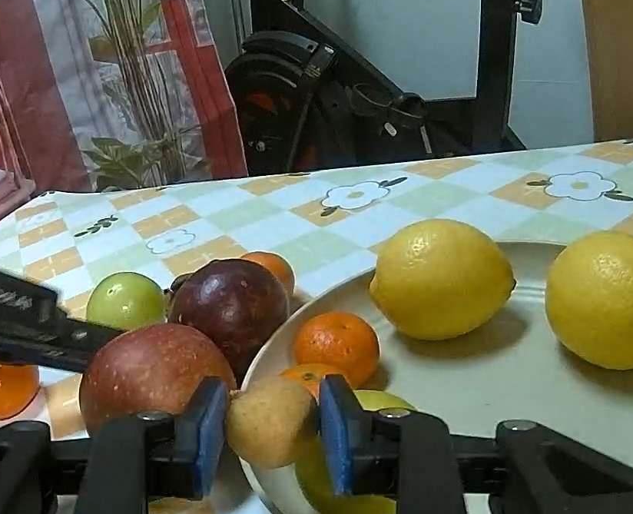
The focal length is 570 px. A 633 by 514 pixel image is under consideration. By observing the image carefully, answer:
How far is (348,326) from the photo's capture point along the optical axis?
0.25 meters

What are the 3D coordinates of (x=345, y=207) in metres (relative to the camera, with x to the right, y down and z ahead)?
(0.023, -0.040, 0.455)

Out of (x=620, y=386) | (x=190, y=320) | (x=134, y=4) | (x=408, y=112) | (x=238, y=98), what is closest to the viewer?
(x=620, y=386)

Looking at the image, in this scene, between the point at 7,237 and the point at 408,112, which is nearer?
the point at 7,237

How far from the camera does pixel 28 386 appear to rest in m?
0.28

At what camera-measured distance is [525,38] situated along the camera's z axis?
3.778 ft

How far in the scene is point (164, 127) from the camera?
1182 millimetres

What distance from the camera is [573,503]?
0.06 metres

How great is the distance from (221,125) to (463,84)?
583mm

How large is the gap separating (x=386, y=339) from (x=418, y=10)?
1217mm

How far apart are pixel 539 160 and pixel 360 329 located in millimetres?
294

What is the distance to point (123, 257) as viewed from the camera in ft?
1.50

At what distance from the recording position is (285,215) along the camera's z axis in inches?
18.25

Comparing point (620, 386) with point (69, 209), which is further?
point (69, 209)

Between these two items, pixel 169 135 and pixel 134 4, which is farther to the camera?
pixel 169 135

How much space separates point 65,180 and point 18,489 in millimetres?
1090

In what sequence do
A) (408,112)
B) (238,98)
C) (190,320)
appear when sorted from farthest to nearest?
(238,98) > (408,112) > (190,320)

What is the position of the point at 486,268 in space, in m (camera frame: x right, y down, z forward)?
(0.075, 0.005, 0.246)

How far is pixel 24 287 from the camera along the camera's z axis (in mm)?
180

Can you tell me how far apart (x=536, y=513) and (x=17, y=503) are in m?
0.07

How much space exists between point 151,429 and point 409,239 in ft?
0.61

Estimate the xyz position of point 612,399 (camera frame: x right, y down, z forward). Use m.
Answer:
(0.120, 0.057, 0.205)

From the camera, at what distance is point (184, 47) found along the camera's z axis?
3.856 ft
